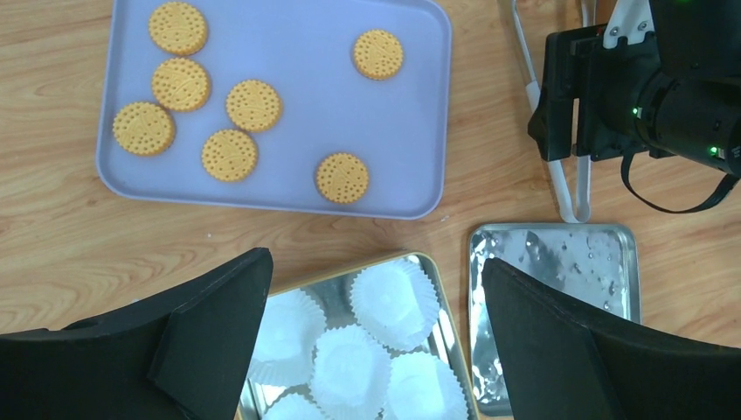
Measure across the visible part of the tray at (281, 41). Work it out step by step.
Real span ≈ 31.4 cm
Edges: (103, 89), (447, 111)
Span in the image = sqrt((447 - 103)^2 + (111 - 89)^2) = 345 px
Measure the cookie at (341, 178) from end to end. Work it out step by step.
Real span ≈ 4.7 cm
Edges: (316, 178), (368, 178)
Span in the image = 368 - 316 = 52 px
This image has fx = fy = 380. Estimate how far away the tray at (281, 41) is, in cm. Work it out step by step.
Distance from the camera = focal length * real span / span in the image = 380 * 31.4 / 345 = 34.6 cm
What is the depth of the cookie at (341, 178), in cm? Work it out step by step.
Distance from the camera = focal length * real span / span in the image = 380 * 4.7 / 52 = 34.3 cm
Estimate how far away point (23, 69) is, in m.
0.324
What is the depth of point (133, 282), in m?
0.328
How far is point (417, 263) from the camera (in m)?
0.335
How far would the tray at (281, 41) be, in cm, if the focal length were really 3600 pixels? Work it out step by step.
Distance from the camera = focal length * real span / span in the image = 3600 * 31.4 / 345 = 327.7 cm
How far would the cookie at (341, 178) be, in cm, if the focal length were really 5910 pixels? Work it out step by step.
Distance from the camera = focal length * real span / span in the image = 5910 * 4.7 / 52 = 534.2 cm
